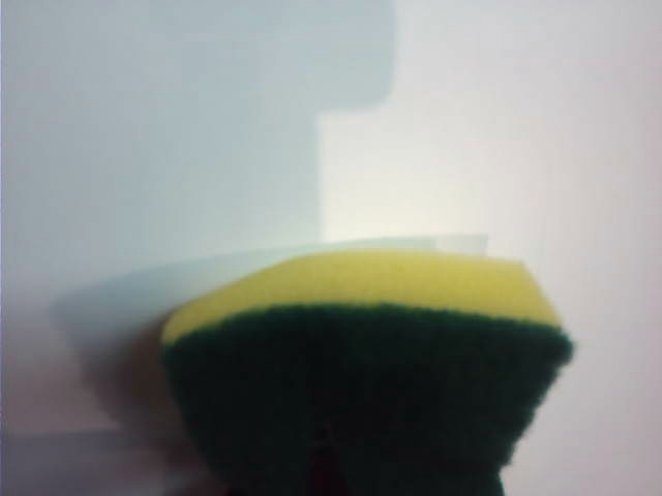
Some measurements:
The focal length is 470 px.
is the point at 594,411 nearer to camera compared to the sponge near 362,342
no
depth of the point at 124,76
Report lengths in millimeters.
73
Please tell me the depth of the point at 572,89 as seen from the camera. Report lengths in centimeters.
11
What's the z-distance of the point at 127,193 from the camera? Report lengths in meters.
0.08
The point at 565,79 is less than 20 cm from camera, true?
yes
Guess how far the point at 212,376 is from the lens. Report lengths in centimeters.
7
